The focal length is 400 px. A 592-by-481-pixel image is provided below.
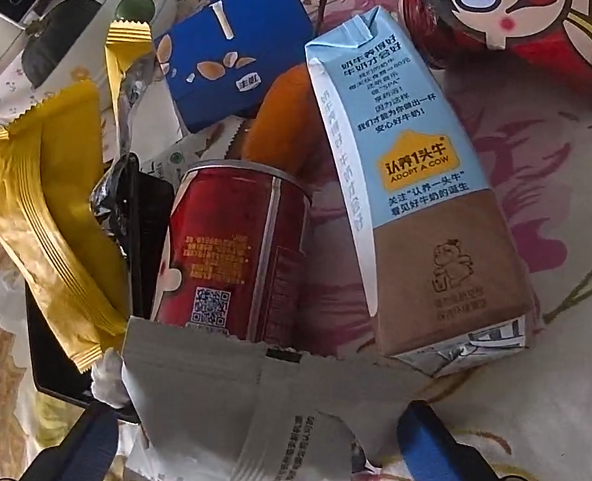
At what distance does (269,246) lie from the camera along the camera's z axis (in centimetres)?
12.4

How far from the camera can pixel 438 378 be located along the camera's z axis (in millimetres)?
114

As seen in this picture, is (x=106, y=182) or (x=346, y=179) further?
(x=106, y=182)

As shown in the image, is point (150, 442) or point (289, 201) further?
point (289, 201)

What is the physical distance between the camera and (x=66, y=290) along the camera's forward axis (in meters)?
0.145

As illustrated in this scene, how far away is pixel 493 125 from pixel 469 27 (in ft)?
0.136

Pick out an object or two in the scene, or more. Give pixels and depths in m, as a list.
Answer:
- grey foil pouch (257, 427): 0.087 m

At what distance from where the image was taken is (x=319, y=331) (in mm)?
143

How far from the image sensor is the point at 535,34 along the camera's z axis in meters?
0.100

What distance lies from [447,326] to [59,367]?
8.11 inches

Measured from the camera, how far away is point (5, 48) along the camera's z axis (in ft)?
1.354

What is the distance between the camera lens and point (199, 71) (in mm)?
203

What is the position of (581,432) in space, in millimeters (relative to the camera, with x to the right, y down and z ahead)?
(85, 50, 84)

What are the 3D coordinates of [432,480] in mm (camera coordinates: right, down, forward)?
(35, 56, 80)

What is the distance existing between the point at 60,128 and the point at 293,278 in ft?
0.358

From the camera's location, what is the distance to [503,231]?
3.00 inches

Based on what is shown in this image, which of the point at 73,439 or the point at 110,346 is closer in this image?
the point at 73,439

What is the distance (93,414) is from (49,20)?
0.367 meters
